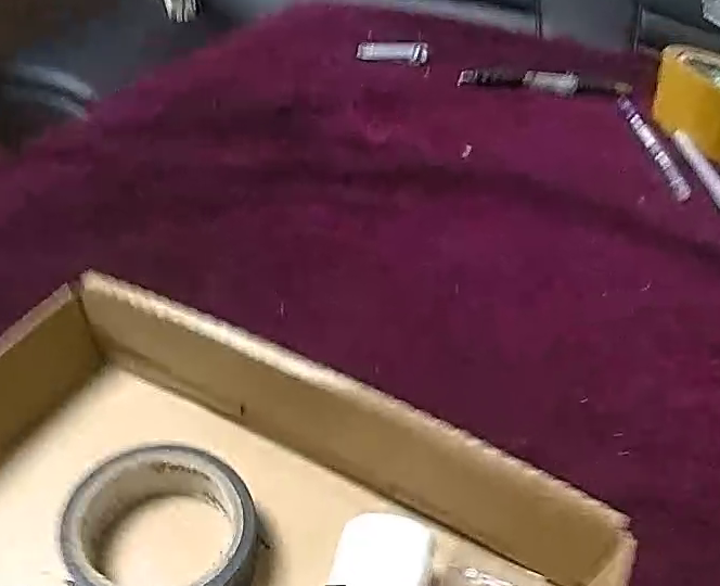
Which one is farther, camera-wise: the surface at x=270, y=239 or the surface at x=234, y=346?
surface at x=270, y=239

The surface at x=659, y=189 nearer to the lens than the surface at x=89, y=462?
No.

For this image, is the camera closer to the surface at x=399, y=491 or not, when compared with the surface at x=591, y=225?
Yes.

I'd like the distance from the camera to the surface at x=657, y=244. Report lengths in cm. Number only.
32.5

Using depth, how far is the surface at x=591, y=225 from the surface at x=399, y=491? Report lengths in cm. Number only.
19.8

